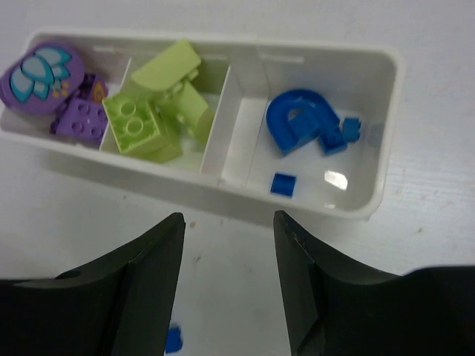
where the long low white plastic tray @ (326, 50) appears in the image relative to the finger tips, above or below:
above
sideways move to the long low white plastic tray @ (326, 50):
right 6 cm
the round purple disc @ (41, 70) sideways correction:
left 14 cm
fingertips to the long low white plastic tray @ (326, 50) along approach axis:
9 cm
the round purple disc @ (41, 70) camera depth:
22 cm
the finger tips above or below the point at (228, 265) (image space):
above
